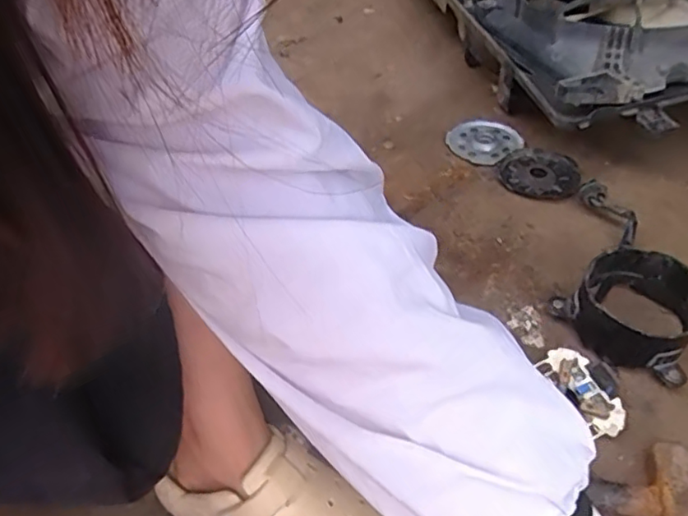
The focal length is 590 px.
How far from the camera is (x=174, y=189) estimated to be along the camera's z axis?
0.193 meters

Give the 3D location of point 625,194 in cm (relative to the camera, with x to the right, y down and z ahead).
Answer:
(37.6, -8.6, 82.3)

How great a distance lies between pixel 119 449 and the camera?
371 millimetres

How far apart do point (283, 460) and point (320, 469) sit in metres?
0.038

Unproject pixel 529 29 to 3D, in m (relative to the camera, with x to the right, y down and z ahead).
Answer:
(0.281, -0.347, 0.919)

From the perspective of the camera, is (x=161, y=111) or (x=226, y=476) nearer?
(x=161, y=111)

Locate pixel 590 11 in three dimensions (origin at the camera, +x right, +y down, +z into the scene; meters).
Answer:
(0.366, -0.369, 0.909)

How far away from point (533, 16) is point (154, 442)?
0.835 metres

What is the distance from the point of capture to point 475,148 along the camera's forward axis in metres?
0.874

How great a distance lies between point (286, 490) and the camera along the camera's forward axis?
436 millimetres

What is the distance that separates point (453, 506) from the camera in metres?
0.222

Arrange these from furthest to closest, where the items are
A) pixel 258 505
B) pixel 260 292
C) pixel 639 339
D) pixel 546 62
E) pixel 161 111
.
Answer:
pixel 546 62
pixel 639 339
pixel 258 505
pixel 260 292
pixel 161 111

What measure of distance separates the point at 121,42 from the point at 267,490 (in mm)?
349

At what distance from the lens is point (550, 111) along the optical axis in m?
0.790

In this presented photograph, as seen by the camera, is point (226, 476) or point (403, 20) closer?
point (226, 476)

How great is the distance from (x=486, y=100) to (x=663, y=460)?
79.3 cm

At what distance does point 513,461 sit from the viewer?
0.218 metres

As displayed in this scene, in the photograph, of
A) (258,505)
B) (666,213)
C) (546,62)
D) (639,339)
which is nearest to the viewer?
(258,505)

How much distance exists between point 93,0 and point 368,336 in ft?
0.458

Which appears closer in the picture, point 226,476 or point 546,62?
point 226,476

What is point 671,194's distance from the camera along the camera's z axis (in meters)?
0.797

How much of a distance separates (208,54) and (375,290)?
0.310 feet

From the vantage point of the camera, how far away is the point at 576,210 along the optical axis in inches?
30.33
